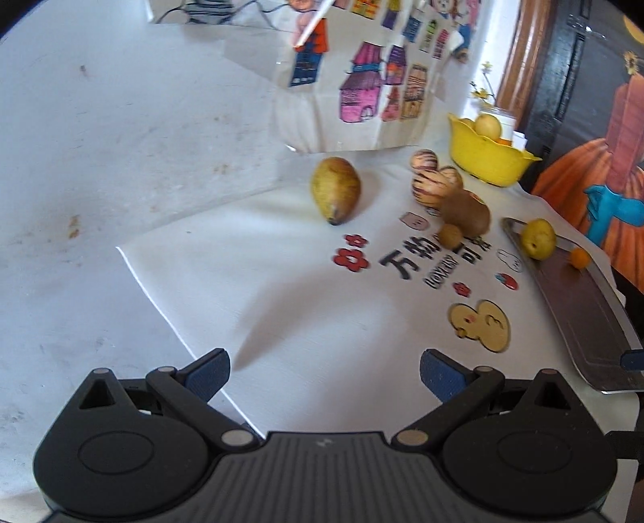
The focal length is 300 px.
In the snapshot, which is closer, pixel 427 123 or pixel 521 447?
pixel 521 447

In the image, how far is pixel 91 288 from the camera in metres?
0.208

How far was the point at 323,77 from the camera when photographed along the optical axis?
0.870ft

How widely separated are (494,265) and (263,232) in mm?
248

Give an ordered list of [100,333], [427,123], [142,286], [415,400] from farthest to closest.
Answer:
[427,123] → [100,333] → [142,286] → [415,400]

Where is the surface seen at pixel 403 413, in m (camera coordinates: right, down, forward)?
(0.045, 0.077, 0.154)

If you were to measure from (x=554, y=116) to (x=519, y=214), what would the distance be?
504 mm

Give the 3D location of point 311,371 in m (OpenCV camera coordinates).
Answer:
(-0.007, 0.053, 0.166)

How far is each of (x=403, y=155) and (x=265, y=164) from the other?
301mm

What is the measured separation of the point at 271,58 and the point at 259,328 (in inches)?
9.19

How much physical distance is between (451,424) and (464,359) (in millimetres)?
149

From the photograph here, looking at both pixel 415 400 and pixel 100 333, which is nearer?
pixel 415 400

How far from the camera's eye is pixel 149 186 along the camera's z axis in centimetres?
20.8

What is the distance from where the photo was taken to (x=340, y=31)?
23.1 centimetres

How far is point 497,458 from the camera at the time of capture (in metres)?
0.045

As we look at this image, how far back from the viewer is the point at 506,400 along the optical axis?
7.7 centimetres

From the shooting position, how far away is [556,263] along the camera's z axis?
336 millimetres

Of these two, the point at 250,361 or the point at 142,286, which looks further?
the point at 142,286

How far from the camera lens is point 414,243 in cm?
29.0

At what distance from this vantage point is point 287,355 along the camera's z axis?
171 mm

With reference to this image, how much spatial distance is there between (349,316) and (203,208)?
170 millimetres

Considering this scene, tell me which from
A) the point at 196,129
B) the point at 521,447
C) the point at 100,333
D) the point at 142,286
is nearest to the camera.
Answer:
the point at 521,447

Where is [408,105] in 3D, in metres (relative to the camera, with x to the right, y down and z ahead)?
(0.131, -0.271, 0.397)
